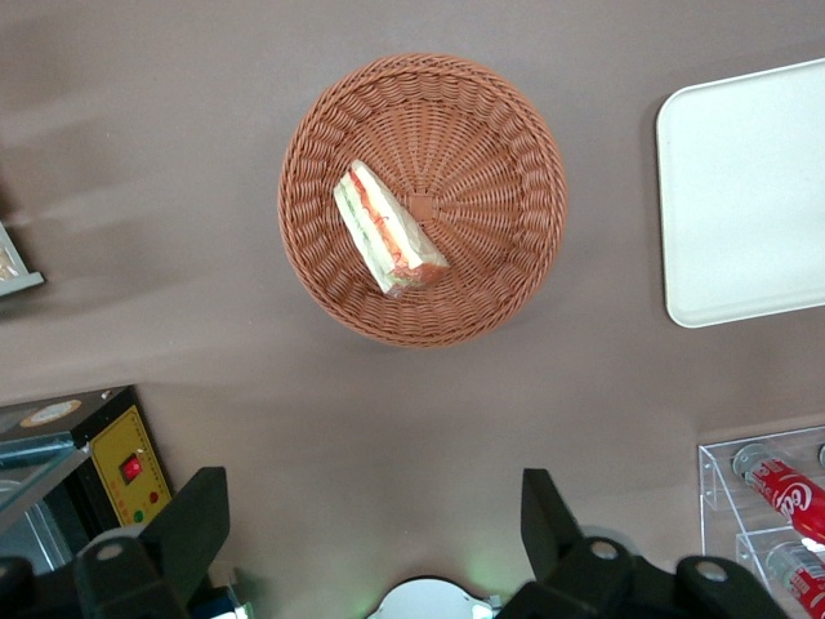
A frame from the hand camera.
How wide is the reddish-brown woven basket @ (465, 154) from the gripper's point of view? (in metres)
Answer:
Approximately 0.288 m.
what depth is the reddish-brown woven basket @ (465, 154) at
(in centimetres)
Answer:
About 52.4 cm.
